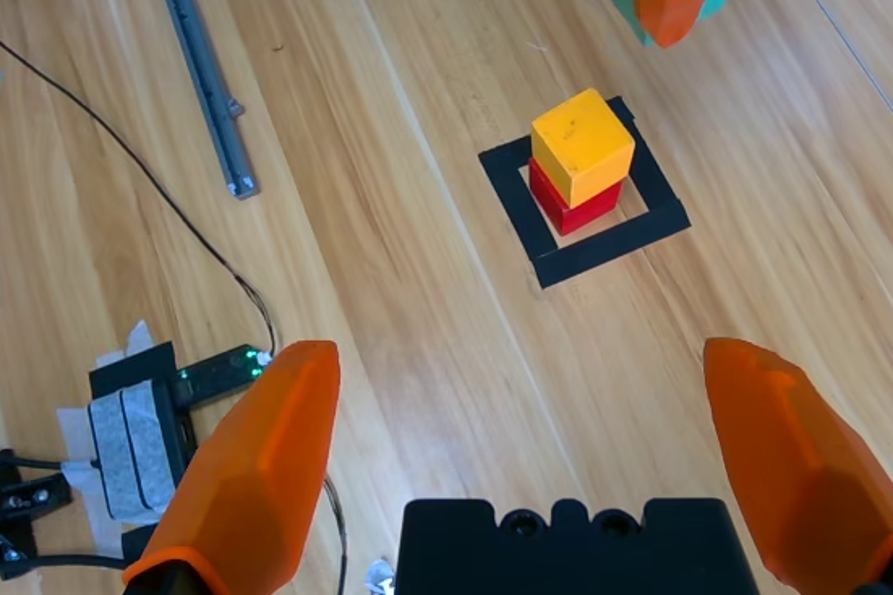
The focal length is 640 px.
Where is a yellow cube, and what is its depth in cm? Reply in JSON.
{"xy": [582, 143], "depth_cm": 33.0}
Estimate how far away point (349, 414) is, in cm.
38.4
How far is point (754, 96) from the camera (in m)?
0.416
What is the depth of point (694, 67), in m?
0.424
